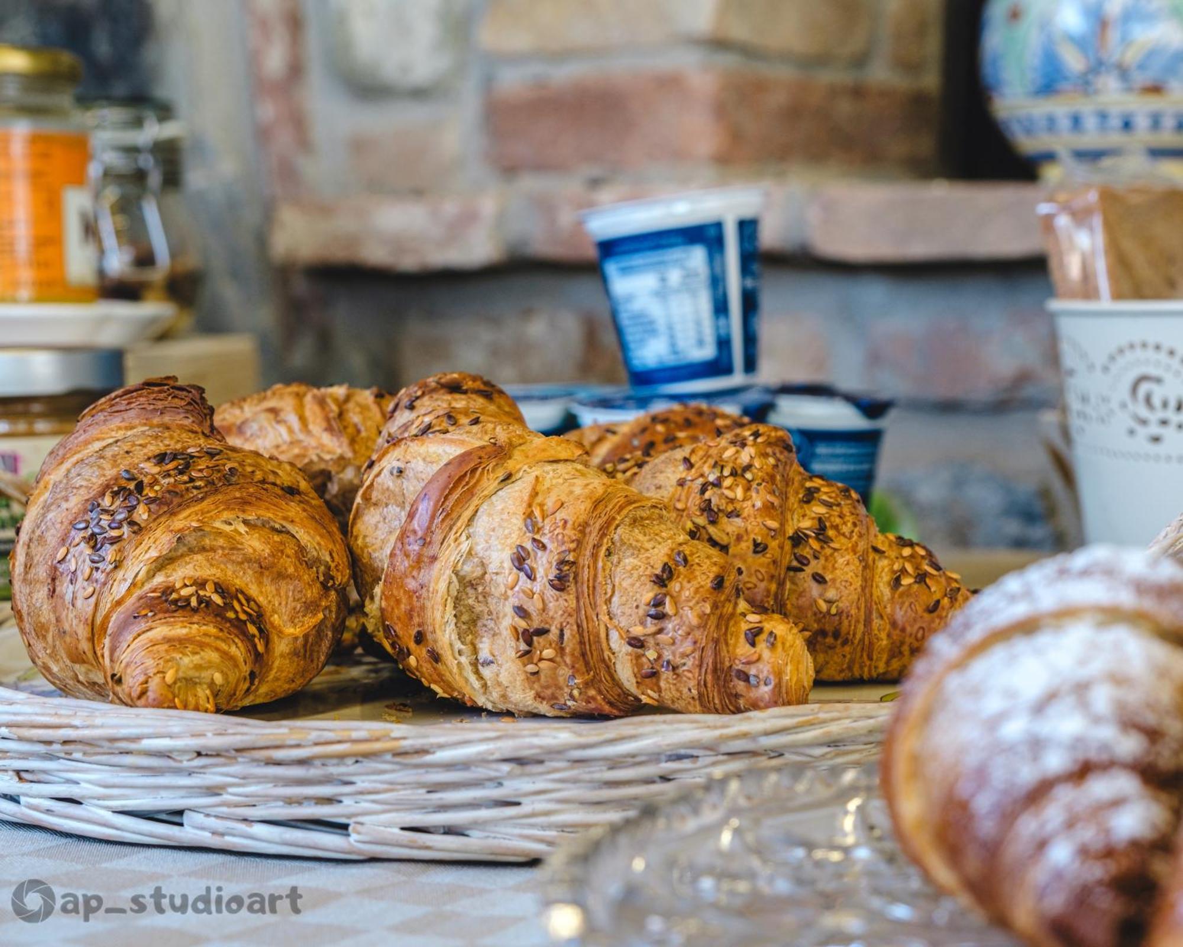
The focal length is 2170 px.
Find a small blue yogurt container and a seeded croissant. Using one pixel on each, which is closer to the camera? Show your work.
Small blue yogurt container: at (682, 286), depth ≈ 80.2 cm
Seeded croissant: at (548, 573), depth ≈ 59.2 cm
Comparison: 59.2 < 80.2
Closer to the camera: seeded croissant
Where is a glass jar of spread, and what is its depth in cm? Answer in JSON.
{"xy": [142, 205], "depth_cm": 102.5}
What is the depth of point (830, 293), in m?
0.986
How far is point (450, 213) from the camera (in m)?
1.003
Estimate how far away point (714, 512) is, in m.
0.632
